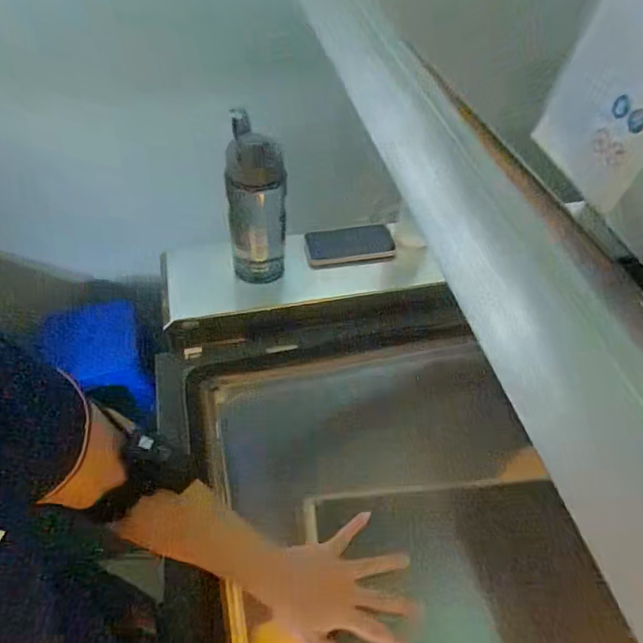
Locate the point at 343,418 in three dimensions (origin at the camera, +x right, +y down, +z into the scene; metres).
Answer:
(0.034, 0.153, 0.740)

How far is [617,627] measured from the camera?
527 mm

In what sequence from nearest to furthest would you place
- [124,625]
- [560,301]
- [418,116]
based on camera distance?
[124,625]
[418,116]
[560,301]

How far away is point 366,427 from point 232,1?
0.57 m

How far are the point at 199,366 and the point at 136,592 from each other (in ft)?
1.08

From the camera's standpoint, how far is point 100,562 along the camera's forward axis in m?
0.47

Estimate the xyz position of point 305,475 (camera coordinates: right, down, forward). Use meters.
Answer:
(-0.024, 0.232, 0.707)

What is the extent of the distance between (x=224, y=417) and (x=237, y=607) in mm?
263

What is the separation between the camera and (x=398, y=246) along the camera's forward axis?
851mm

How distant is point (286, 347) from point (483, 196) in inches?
15.70

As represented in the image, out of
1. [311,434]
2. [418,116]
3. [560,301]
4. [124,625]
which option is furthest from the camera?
[560,301]

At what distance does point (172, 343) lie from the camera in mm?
734

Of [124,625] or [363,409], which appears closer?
[124,625]

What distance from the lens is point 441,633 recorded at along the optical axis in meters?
0.55

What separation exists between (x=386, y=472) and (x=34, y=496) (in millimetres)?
457

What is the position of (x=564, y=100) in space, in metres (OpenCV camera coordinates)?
(0.404, -0.368, 0.773)

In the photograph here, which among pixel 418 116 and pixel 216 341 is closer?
pixel 418 116

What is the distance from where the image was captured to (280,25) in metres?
0.45

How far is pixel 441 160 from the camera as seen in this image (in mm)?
689

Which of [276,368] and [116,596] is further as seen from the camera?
[276,368]

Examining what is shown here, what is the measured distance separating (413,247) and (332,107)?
11.85 inches

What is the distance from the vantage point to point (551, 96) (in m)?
0.79

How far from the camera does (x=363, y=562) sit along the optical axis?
0.58m
